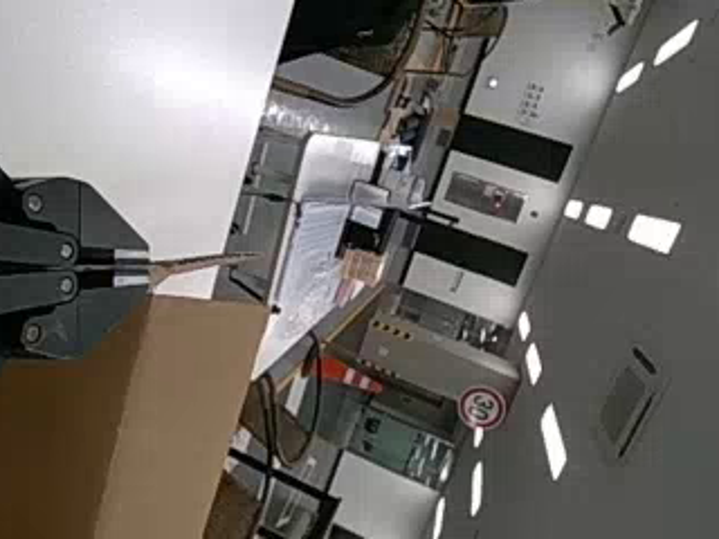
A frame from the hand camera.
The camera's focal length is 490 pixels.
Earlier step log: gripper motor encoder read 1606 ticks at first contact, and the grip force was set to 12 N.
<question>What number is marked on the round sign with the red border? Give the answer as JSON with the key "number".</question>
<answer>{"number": 30}</answer>
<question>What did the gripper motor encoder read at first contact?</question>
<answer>1606 ticks</answer>
<question>Give me the depth of the box wall located at (176, 394). (Unit: metres)</question>
<answer>0.27 m</answer>
<question>Any idea how far the spot at pixel (302, 234) is from the box wall located at (176, 394) in metres?</question>
<answer>0.84 m</answer>
<question>The spot at pixel (326, 268) is how far from the camera in metres?</question>
<answer>1.34 m</answer>
<question>distance camera the spot at pixel (513, 126)
(Unit: metres)</question>
<answer>9.42 m</answer>
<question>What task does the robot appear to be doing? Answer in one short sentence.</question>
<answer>The gripper seems to be handling a flap of a cardboard box.</answer>
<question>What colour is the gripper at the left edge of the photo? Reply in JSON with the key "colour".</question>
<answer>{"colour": "black"}</answer>
